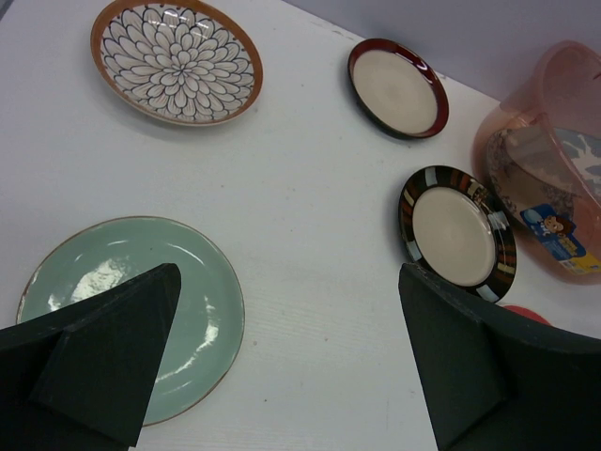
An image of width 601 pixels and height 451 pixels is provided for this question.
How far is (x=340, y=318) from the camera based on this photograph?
1.453ft

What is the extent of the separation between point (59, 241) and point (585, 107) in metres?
0.890

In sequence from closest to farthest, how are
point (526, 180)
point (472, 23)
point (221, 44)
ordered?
1. point (221, 44)
2. point (526, 180)
3. point (472, 23)

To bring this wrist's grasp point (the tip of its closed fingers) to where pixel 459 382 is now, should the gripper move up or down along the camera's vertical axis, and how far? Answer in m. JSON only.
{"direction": "down", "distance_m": 0.023}

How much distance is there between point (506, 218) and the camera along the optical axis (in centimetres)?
58.6

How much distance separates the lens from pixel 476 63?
0.677 metres

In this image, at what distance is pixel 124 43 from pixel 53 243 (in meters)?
0.259

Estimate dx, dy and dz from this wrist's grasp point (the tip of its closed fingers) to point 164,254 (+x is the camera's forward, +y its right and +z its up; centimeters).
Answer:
(23.2, -13.8, -0.9)

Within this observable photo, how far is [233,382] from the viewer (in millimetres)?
373

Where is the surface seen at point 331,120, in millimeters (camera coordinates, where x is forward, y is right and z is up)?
(547, 42, 163)

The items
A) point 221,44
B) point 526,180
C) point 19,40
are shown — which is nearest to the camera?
point 19,40

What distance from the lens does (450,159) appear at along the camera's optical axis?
622 millimetres

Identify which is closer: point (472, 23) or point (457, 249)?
point (457, 249)

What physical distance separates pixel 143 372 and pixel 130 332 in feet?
0.058

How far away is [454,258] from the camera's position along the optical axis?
53.8 cm

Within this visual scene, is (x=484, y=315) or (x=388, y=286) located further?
(x=388, y=286)

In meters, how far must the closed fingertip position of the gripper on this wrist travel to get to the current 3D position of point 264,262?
0.284

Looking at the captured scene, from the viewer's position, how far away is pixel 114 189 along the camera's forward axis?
393 mm

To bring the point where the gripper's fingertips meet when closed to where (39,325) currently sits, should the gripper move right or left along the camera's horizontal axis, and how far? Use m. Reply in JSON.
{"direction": "left", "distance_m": 0.055}

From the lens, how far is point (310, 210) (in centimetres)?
47.8

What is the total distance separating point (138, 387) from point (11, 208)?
1.110ft

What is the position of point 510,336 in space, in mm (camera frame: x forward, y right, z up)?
(73, 42, -22)

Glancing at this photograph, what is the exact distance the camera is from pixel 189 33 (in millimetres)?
490

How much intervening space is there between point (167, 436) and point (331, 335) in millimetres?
197

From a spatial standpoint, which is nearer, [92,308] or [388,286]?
[92,308]

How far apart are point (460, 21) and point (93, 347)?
717 millimetres

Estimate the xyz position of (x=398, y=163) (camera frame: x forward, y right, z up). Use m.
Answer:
(0.569, 0.149, 0.103)
